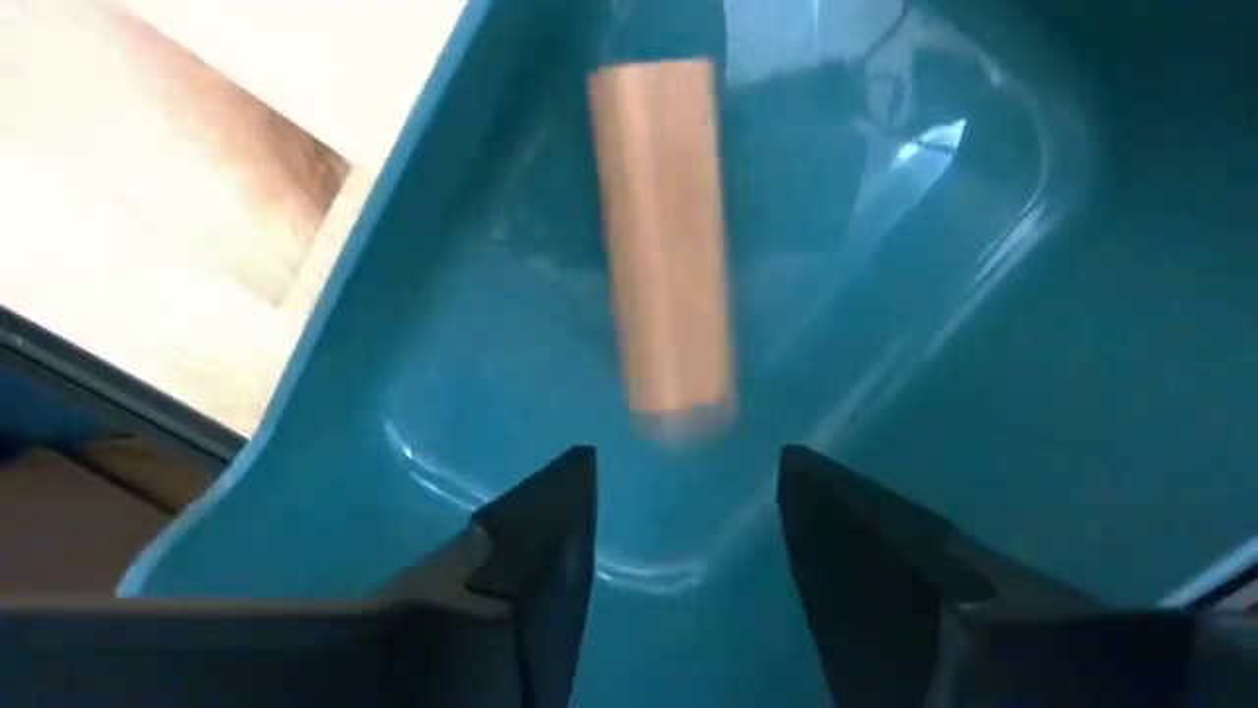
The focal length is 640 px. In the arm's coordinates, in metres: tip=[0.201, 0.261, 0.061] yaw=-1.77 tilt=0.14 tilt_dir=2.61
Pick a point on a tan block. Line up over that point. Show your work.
Tan block: pixel (665, 235)
Spot straight below the gripper: (690, 349)
Gap right in the picture ≈ -0.007 m
Gap up in the picture ≈ 0.027 m
Picture right, in the arm's axes = (cos(yaw), sin(yaw)) = (cos(-1.77), sin(-1.77)) = (-0.198, -0.980)
Picture up, in the arm's axes = (-sin(yaw), cos(yaw)) = (0.980, -0.198)
Move = gap right × picture right + gap up × picture up = -0.007 × (-0.198, -0.980) + 0.027 × (0.980, -0.198) = (0.028, 0.002) m
New position = tip + move = (0.201, 0.261) + (0.028, 0.002) = (0.229, 0.263) m
Distance to move = √(0.028² + 0.002²) = 0.028 m
Lined up before moving (within 0.02 m)? 0.028 ≥ 0.02, so no
